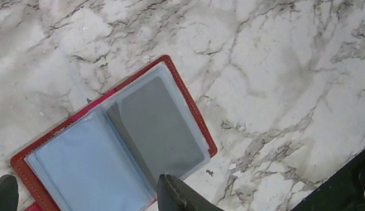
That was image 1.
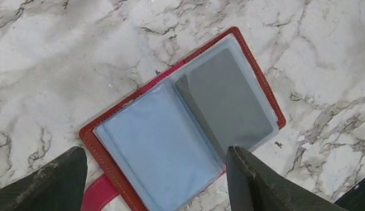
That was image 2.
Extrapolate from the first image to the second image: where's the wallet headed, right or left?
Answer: right
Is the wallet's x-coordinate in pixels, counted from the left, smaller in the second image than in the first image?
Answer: no
